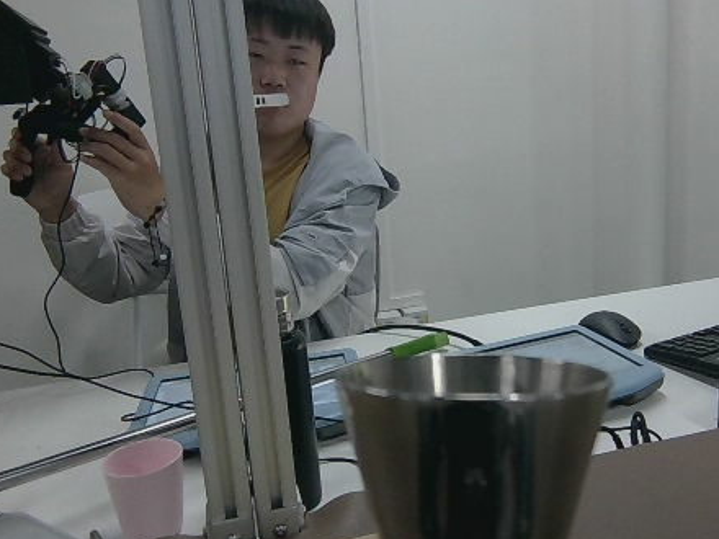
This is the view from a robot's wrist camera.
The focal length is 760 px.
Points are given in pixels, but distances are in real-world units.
Prompt: How far do you reckon point 690,8 is from point 515,234? Round it. Reply in plain English.
Response: Just about 91 cm.

Prompt: Tell me how far into the scene point 515,234 sits, measured from the camera. Round it. Reply in plain English.
Response: 267 cm, roughly.

Prompt: Between point 701,90 and point 526,482, what's closest to the camera? Reply in plain English.
Response: Point 526,482 sits closer.

Prompt: Checking: how far is point 502,108 from my camera right now? Round it. Reply in plain English.
Response: The camera is 256 cm from point 502,108.

